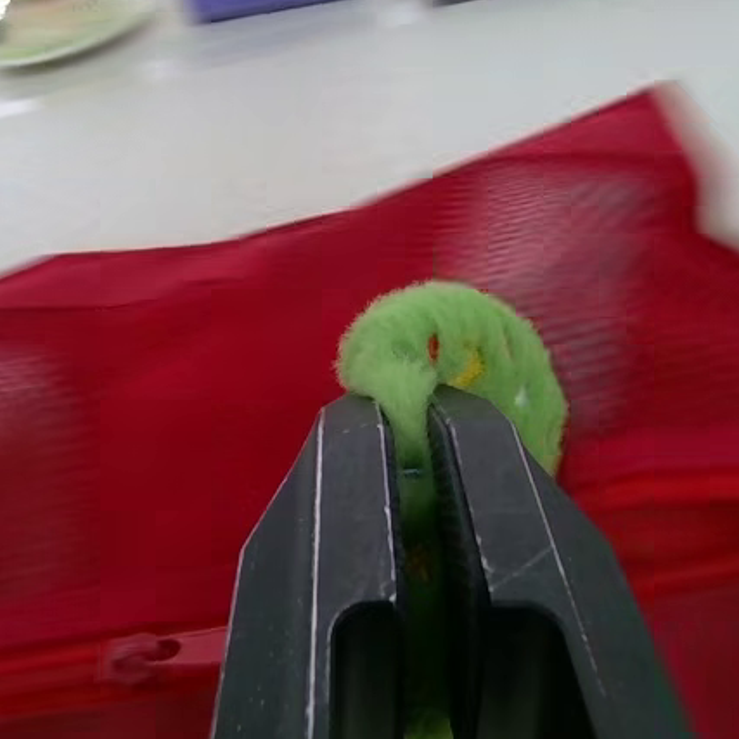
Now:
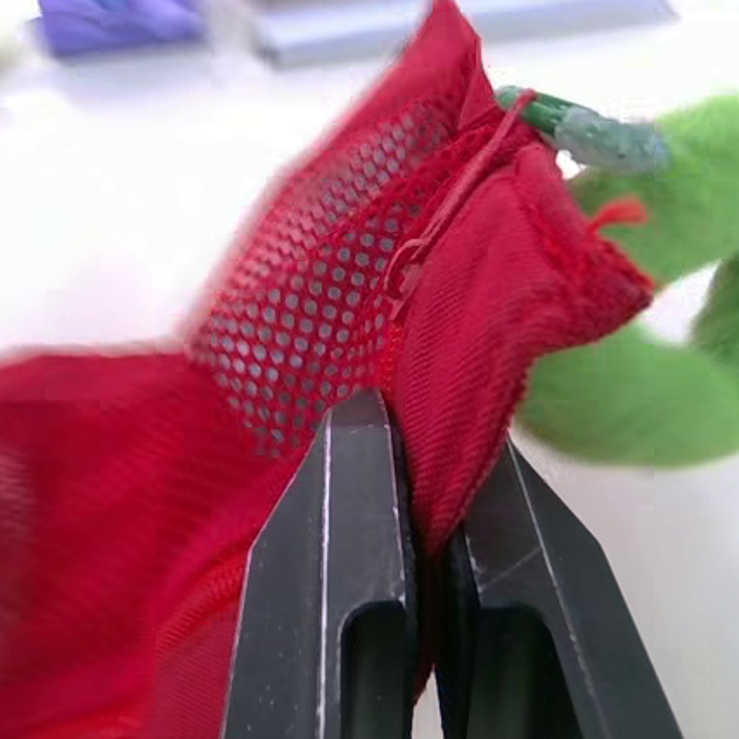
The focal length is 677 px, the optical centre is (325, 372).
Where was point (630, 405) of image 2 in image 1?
out of view
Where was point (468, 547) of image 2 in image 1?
on the gripper
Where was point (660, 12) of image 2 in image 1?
out of view
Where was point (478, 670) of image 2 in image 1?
on the gripper
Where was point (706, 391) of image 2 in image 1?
out of view
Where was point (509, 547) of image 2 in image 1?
on the gripper
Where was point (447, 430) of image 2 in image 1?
on the gripper
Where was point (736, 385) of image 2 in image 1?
out of view
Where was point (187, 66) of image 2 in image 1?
[344, 19]
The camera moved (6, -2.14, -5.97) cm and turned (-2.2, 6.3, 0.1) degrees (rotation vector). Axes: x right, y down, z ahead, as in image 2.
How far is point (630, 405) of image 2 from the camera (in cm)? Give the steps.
In image 1: out of view, so can't triangulate
Estimated depth ≈ 10.6 cm
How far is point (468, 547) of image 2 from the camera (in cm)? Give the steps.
In image 1: it moves with the camera, so can't triangulate
Estimated depth ≈ 6.2 cm
